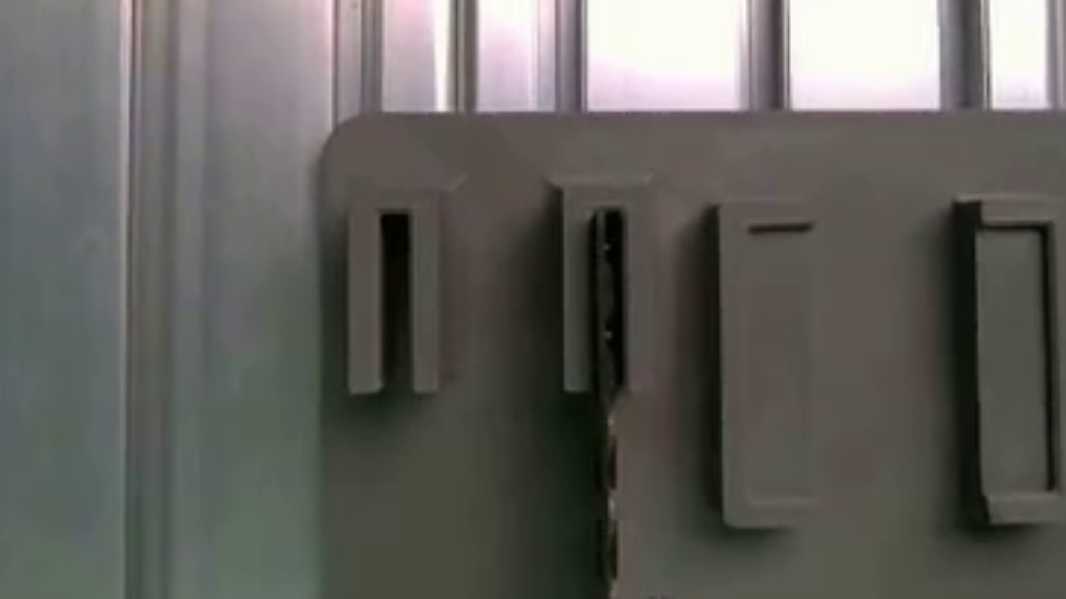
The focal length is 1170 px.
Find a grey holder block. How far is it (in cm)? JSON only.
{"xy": [1023, 459], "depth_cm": 20.9}
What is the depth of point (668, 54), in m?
0.226
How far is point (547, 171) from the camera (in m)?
0.219
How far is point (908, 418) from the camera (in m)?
0.218
